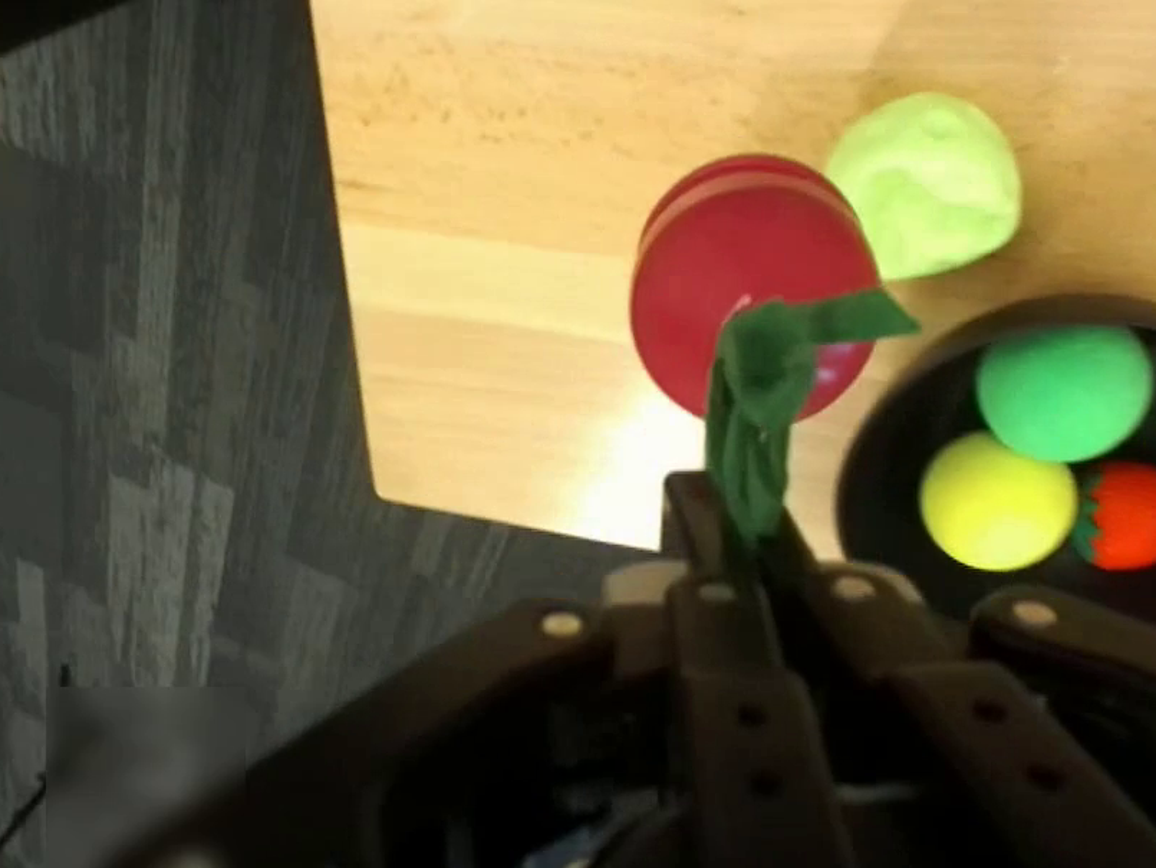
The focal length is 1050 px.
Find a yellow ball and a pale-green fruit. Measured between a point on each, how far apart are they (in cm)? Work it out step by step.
Yellow ball: pixel (997, 502), depth ≈ 41.4 cm
Pale-green fruit: pixel (929, 187), depth ≈ 35.8 cm
Offset in the image plane ≈ 11.5 cm
Depth offset = 41.4 − 35.8 = 5.6 cm
Total distance = √(offset in the image plane² + depth offset²) = √(11.5² + 5.6²) = 12.8 cm
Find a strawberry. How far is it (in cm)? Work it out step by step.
Location: (1145, 513)
Opposite edges: (1147, 464), (1149, 567)
Size in pixels = √((1149 − 1147)² + (567 − 464)²) = 103 px
True size ≈ 4.2 cm
Depth = focal length × true size ÷ size in pixels = 1050 × 4.2 ÷ 103 = 42.8 cm
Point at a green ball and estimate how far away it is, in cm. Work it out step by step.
Location: (1066, 391)
Opposite edges: (1064, 326), (1064, 463)
Size in pixels = 463 − 326 = 137 px
True size ≈ 5.0 cm
Depth = focal length × true size ÷ size in pixels = 1050 × 5.0 ÷ 137 = 38.3 cm
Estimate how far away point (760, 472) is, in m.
0.144
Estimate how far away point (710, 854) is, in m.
0.079
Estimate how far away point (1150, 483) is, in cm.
41.8
